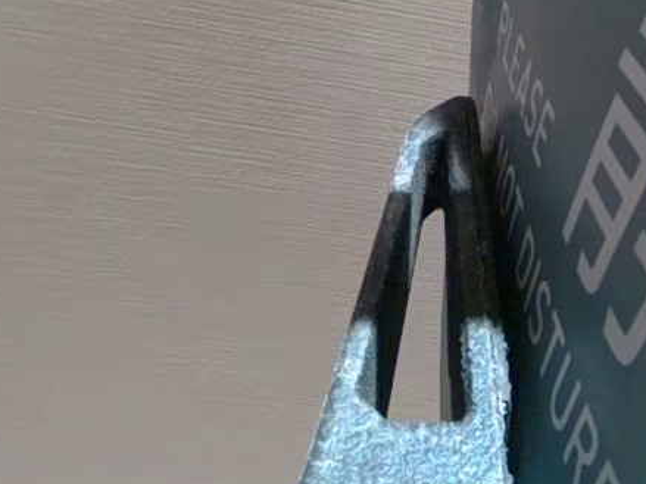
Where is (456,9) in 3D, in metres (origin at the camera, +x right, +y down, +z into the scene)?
(0.022, -0.037, 0.149)

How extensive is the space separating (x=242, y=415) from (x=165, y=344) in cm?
2.5

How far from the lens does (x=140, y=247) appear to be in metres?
0.173

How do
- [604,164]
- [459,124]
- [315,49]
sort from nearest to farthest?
[604,164], [459,124], [315,49]

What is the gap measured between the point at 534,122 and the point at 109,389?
0.394ft

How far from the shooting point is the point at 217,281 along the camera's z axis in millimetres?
179

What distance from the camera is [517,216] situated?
0.101m

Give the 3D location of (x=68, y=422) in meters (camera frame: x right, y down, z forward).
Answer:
(-0.049, 0.036, 0.197)

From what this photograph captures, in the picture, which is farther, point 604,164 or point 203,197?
point 203,197

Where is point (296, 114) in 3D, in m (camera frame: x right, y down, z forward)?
(-0.004, -0.021, 0.159)

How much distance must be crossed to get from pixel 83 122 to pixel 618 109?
100 mm

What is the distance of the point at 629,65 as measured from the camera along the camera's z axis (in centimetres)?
8.0

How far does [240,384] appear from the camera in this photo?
0.195m

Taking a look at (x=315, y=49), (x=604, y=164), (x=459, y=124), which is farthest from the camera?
(x=315, y=49)

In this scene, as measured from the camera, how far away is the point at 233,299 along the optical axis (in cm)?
18.2

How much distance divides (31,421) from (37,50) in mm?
81

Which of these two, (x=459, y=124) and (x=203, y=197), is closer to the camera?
(x=459, y=124)

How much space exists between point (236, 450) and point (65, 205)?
6.9 centimetres

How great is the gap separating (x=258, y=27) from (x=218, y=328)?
0.063 metres

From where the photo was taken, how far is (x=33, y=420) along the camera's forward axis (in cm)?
19.5

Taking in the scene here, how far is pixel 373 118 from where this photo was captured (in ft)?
0.527

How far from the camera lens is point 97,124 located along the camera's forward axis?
0.157m

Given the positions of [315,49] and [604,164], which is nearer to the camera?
[604,164]
